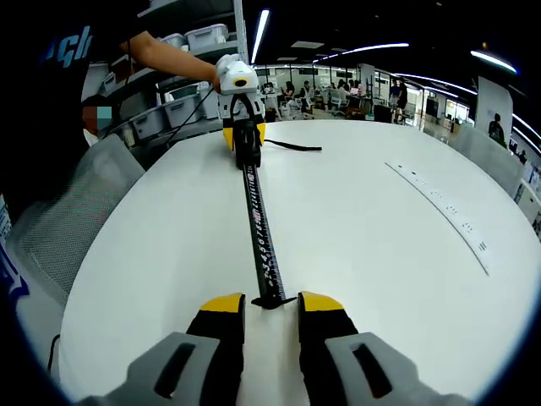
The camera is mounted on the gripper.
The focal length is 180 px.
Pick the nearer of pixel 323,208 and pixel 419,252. pixel 419,252
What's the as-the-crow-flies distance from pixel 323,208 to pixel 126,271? 25.6 centimetres
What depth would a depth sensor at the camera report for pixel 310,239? 17.6 centimetres
